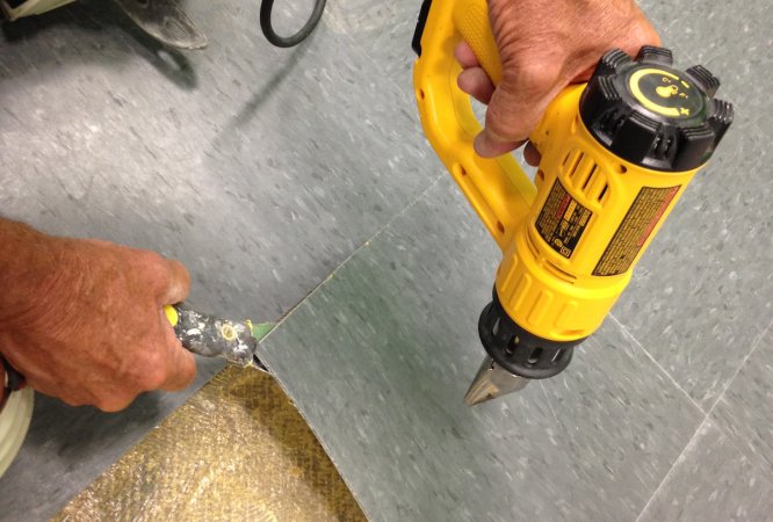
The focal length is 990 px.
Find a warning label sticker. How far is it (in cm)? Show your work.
Pixel: (635, 230)
Opposite edges: (602, 275), (666, 187)
Size in the image = sqrt((666 - 602)^2 + (275 - 187)^2) = 109 px
Physical size: about 6.7 cm
Distance = focal length * physical size / size in the image = 990 * 6.7 / 109 = 60.9 cm
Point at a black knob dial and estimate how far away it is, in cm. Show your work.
Pixel: (655, 110)
Opposite edges: (587, 86), (722, 135)
Size in the image = sqrt((722 - 587)^2 + (135 - 86)^2) = 144 px
Physical size: about 8.4 cm
Distance = focal length * physical size / size in the image = 990 * 8.4 / 144 = 57.8 cm
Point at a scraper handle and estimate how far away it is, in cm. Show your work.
Pixel: (212, 334)
Opposite edges: (164, 312), (254, 352)
Size in the image = sqrt((254 - 164)^2 + (352 - 312)^2) = 98 px
Physical size: about 7.5 cm
Distance = focal length * physical size / size in the image = 990 * 7.5 / 98 = 75.8 cm
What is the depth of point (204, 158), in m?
0.901
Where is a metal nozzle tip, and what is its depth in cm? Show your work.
Pixel: (492, 383)
Opposite edges: (464, 396), (529, 379)
Size in the image = sqrt((529 - 464)^2 + (396 - 379)^2) = 67 px
Physical size: about 5.1 cm
Distance = focal length * physical size / size in the image = 990 * 5.1 / 67 = 75.4 cm
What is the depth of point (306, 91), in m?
0.953
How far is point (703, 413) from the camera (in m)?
0.875
